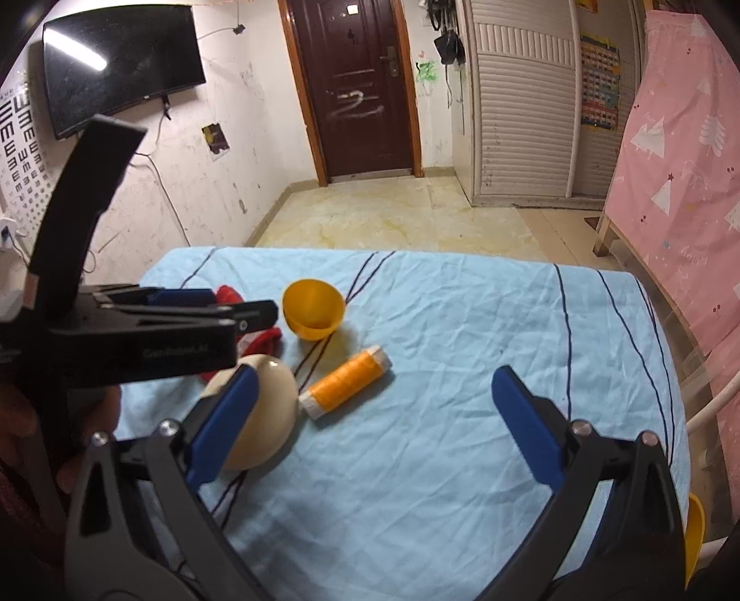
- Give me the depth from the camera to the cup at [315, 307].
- 0.19 m.
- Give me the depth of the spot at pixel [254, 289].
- 0.25 m.
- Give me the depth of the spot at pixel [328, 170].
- 2.31 m.
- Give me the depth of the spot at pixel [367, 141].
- 2.12 m.
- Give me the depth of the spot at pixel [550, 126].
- 1.31 m.
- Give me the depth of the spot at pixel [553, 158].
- 1.45 m.
